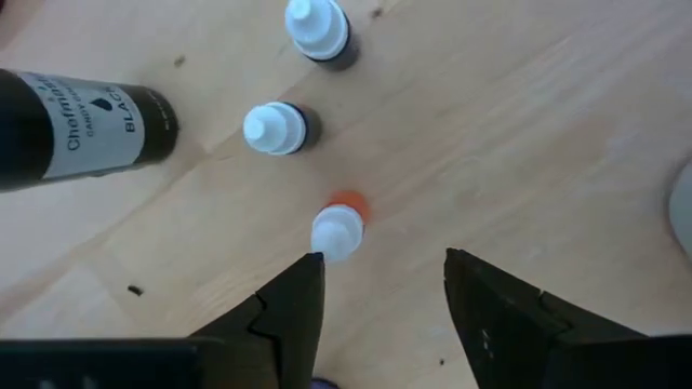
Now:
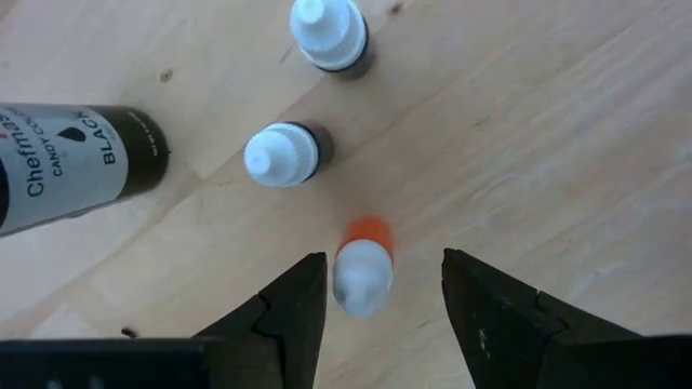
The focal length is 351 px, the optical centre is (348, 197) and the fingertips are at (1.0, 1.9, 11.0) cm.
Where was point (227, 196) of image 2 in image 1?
[227, 168]
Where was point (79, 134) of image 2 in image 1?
[107, 104]
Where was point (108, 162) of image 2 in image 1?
[129, 130]
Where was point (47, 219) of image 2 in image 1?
[78, 173]
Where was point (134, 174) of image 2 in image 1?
[149, 143]
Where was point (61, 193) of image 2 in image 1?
[91, 151]
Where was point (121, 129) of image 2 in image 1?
[140, 104]
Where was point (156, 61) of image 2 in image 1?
[171, 48]
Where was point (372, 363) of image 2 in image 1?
[348, 322]
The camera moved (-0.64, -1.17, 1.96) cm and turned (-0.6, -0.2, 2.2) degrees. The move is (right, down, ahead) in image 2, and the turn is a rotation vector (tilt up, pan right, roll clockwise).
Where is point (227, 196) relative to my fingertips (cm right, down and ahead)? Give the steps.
Same point in image 1: (227, 168)
Lens distortion: small
With the camera's turn undone = (227, 168) rotated by (0.6, 0.2, -2.2) degrees = (227, 169)
Disparity in y = 169 - 196 = -27 px
Pixels from centre = 169 - 197 = -28 px
Depth = (focal length * move down - pixels from centre * move ahead) / disparity = (351 * (-1.17) - (-28) * 1.96) / (-27) = (-410.67 - (-54.88)) / (-27) = -355.79 / (-27) = 13.2 cm
Right of the camera = (x - centre x) * depth / focal length = (227 - 348) * 13.2 / 351 = -4.6 cm
Down from the camera = (y - centre y) * depth / focal length = (196 - 197) * 13.2 / 351 = 0.0 cm
Offset = (right, down, depth) - fingertips = (-4.6, 0.0, 13.2) - (1.0, 1.9, 11.0) = (-5.6, -1.9, 2.2) cm
Between the fingers? no
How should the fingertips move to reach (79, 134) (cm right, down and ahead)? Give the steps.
Same point in image 1: (107, 104)
Lens distortion: small
With the camera's turn undone = (107, 104) rotated by (0.6, 0.2, -2.2) degrees = (105, 110)
Disparity in x = 105 - 79 = 26 px
Pixels from centre = 105 - 348 = -243 px
Depth = (focal length * move right - pixels from centre * move ahead) / disparity = (351 * (-0.64) - (-243) * 1.96) / 26 = (-224.64 - (-476.28)) / 26 = 251.64 / 26 = 9.7 cm
Right of the camera = (x - centre x) * depth / focal length = (79 - 348) * 9.7 / 351 = -7.4 cm
Down from the camera = (y - centre y) * depth / focal length = (134 - 197) * 9.7 / 351 = -1.7 cm
Offset = (right, down, depth) - fingertips = (-7.4, -1.7, 9.7) - (1.0, 1.9, 11.0) = (-8.4, -3.6, -1.3) cm
Between the fingers? no
